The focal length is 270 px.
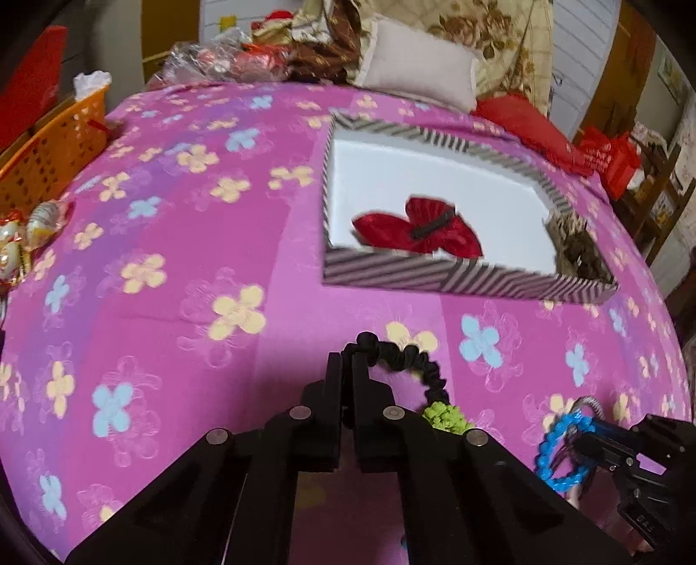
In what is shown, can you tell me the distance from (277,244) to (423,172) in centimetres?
19.5

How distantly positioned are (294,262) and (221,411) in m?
0.107

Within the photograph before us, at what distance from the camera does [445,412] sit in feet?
0.394

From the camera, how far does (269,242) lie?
187 mm

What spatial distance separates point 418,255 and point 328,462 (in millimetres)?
117

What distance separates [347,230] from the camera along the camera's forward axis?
0.201 m

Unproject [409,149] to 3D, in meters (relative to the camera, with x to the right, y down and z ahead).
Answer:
(0.079, -0.182, 0.301)

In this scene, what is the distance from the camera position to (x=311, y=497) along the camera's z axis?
0.101 m

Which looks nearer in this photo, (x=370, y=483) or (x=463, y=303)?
(x=370, y=483)

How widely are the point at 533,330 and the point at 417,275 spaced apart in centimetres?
11.6

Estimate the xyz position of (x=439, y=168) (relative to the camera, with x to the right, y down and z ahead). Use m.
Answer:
(0.112, -0.152, 0.291)

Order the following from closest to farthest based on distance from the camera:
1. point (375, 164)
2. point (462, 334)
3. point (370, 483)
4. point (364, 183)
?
point (370, 483), point (462, 334), point (364, 183), point (375, 164)

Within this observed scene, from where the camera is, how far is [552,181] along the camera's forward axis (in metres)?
0.408

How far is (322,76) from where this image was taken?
0.608 metres

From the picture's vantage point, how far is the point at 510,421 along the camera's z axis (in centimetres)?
13.4

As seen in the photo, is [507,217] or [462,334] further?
[507,217]

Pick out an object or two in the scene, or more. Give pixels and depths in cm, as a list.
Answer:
- black fabric scrunchie (418, 357): 14.6 cm
- pink flowered bedspread (183, 269): 16.4 cm
- shallow striped cardboard box (457, 277): 16.4 cm

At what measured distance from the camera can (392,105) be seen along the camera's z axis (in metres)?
0.426
